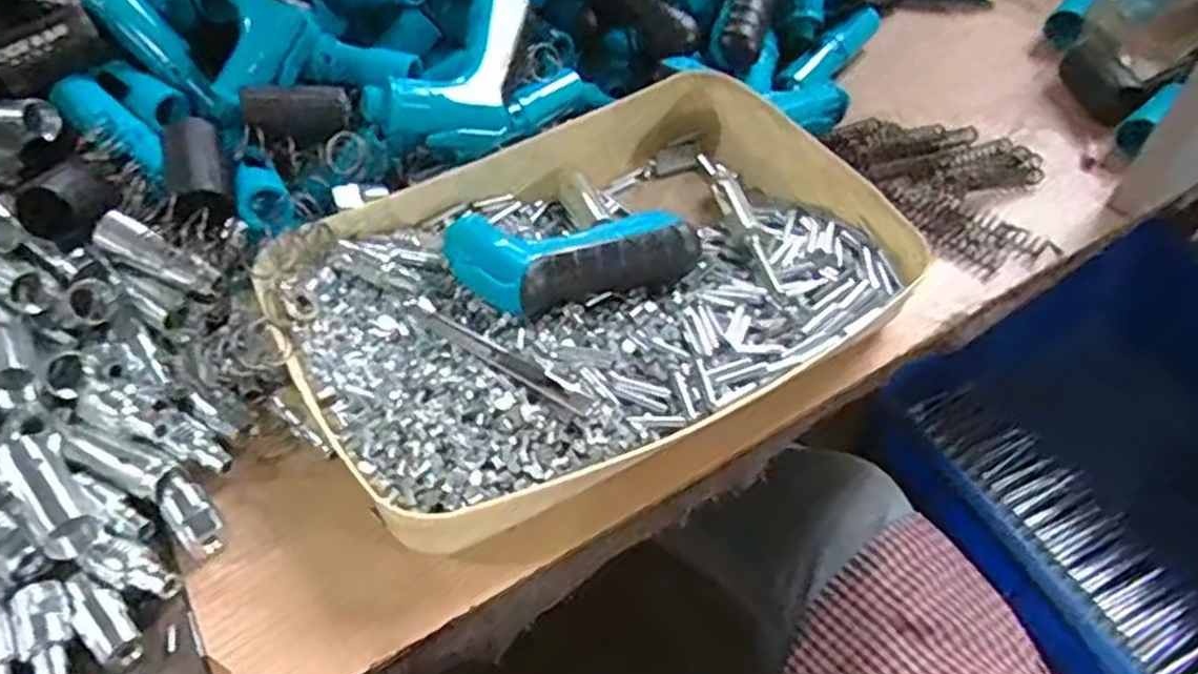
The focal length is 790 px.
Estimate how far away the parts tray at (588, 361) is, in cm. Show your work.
Endpoints: (323, 442), (870, 181)
Physical span ≈ 34.8 cm
Apparent span = √((870 − 323)² + (442 − 181)²) = 606 px
Depth = focal length × physical span / apparent span = 790 × 34.8 / 606 = 45.4 cm
